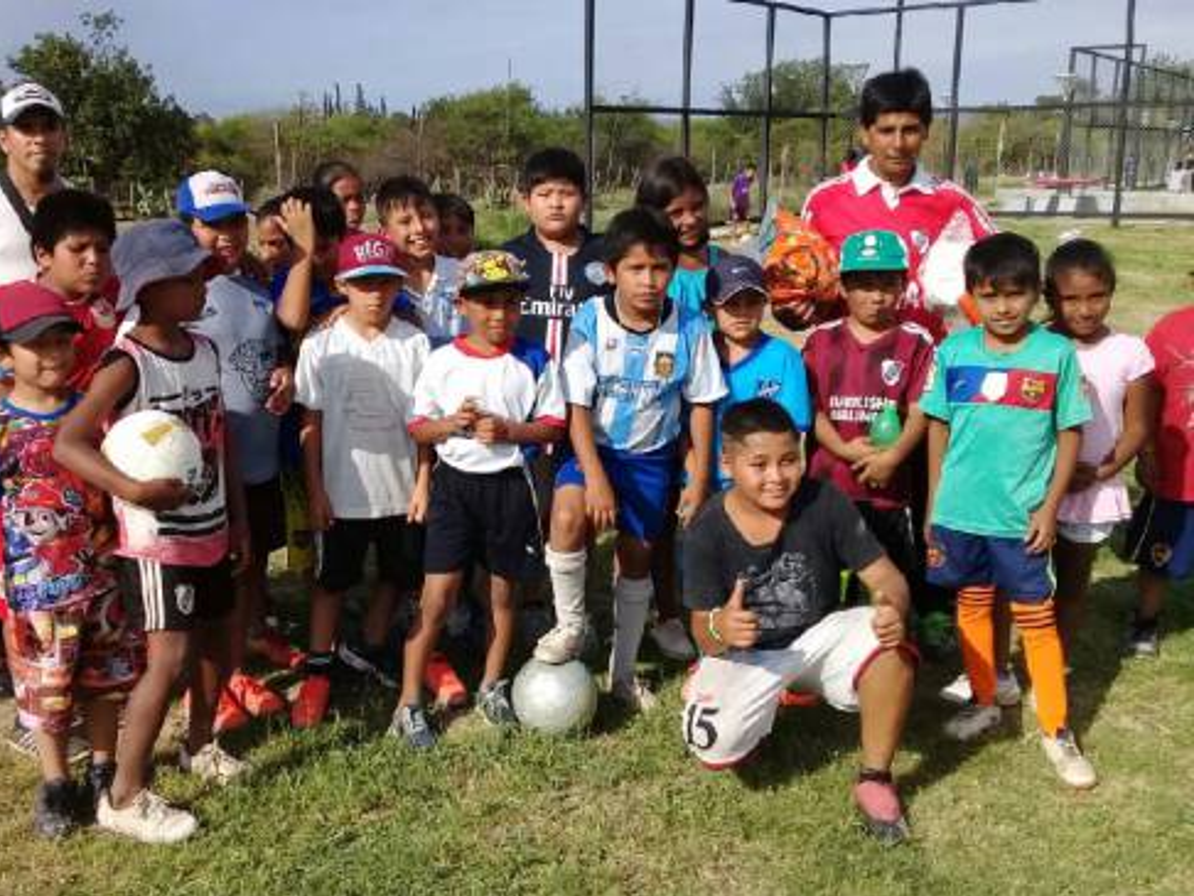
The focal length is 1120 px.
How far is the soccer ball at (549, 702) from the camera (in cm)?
398.4
